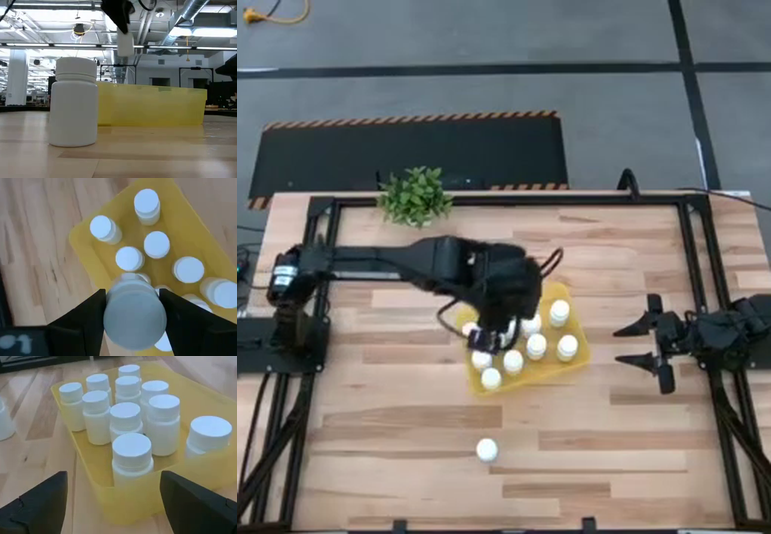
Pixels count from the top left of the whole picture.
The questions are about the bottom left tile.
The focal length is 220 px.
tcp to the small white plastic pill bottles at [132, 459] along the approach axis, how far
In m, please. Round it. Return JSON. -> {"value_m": 0.08}
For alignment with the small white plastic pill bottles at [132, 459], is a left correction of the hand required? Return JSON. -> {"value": false}
